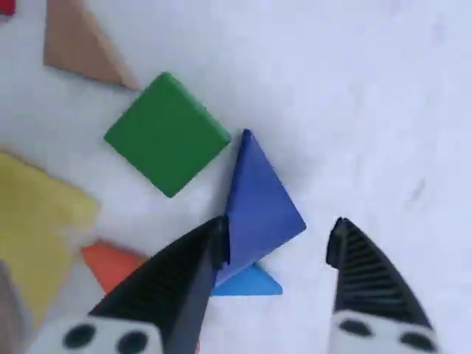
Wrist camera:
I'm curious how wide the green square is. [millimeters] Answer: 35 millimetres
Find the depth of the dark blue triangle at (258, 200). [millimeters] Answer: 130 millimetres
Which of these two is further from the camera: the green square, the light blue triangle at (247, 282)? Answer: the light blue triangle
